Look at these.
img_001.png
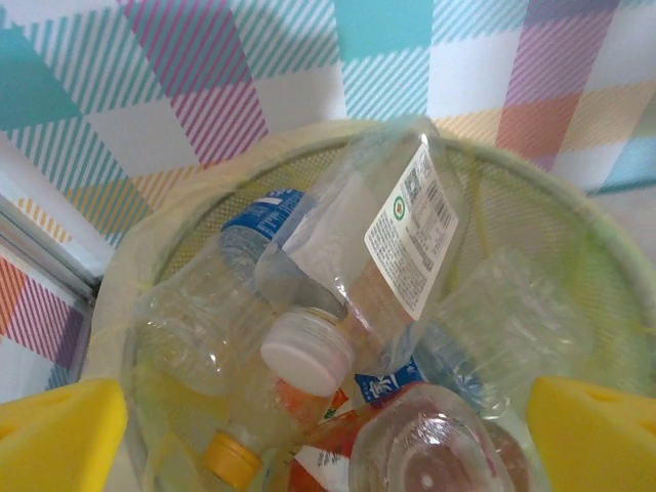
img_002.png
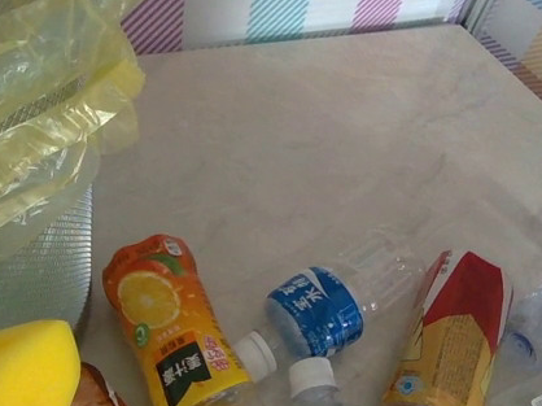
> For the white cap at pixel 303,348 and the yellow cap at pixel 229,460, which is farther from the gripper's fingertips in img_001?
the yellow cap
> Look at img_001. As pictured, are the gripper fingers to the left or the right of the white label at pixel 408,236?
left
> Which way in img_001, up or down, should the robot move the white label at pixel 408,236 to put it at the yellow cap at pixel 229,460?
down
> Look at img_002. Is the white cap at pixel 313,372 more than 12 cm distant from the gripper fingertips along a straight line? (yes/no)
yes
